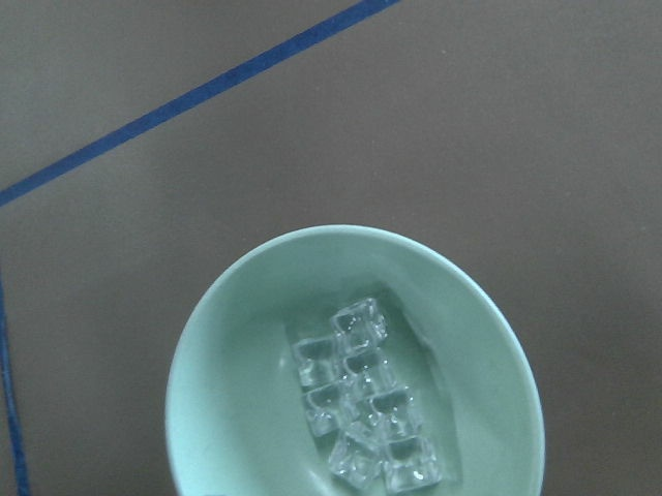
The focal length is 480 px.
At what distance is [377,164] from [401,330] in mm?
79

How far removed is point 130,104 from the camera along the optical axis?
286 millimetres

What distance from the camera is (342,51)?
24.3 centimetres

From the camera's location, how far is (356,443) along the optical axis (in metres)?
0.208

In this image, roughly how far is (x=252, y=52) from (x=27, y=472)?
281 millimetres

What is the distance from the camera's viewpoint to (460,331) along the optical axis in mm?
187

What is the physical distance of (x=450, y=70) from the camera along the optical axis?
22.3cm

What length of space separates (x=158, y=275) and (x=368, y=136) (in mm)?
138

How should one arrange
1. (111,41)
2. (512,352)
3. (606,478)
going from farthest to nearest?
1. (111,41)
2. (606,478)
3. (512,352)

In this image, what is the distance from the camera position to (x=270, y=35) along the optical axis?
0.258 meters

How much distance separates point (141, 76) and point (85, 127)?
0.162 ft

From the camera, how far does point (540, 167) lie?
206 millimetres

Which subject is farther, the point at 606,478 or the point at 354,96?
the point at 354,96

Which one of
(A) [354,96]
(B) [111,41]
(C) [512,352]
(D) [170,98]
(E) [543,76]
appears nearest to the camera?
(C) [512,352]

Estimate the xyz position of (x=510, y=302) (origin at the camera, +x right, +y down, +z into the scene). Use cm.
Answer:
(7.6, 2.4, 20.4)

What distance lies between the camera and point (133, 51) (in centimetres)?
29.0

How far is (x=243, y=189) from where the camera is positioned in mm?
254

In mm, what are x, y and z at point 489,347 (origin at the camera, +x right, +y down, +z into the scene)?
(56, 36, 171)

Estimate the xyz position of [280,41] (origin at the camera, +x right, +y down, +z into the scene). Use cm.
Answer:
(-2.8, -11.0, 25.6)

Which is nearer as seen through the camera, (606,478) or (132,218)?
(606,478)

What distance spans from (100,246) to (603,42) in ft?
0.914

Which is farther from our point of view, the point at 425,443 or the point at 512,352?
the point at 425,443

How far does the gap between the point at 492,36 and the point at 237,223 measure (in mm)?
153
